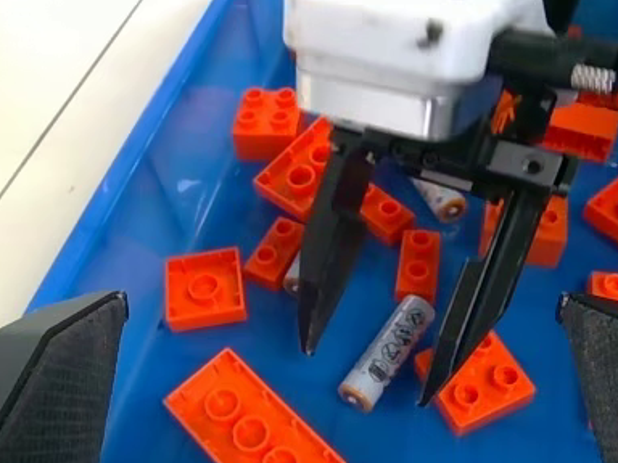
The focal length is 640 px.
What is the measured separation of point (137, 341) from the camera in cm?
23.2

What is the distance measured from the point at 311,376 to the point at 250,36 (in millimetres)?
173

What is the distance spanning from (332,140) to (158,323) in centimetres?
9.8

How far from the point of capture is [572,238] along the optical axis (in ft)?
0.823

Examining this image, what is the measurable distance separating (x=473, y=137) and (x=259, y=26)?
17.3cm

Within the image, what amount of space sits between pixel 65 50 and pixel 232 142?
154mm

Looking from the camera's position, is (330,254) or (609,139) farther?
(609,139)

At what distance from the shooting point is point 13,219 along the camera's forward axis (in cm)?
29.1

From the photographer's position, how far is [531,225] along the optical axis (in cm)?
18.4

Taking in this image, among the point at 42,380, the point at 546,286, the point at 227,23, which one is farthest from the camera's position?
the point at 227,23

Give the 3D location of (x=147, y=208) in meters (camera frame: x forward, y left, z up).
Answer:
(0.232, 0.060, 0.008)

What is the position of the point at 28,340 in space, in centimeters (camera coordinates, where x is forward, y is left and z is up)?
(7.1, 3.3, -1.3)

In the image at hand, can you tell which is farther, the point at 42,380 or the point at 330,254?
the point at 330,254

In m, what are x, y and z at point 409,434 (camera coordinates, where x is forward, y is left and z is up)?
(0.208, -0.033, -0.068)

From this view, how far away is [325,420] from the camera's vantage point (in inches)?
8.40

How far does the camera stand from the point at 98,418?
8.3cm

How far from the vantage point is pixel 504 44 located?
0.135m

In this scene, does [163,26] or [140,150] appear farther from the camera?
[163,26]

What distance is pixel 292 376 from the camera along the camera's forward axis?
0.737 ft

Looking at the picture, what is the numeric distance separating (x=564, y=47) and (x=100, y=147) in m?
0.241

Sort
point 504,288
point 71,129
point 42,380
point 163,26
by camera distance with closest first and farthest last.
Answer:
point 42,380 → point 504,288 → point 71,129 → point 163,26

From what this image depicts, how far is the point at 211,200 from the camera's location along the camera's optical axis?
279 millimetres

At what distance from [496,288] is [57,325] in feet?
0.449
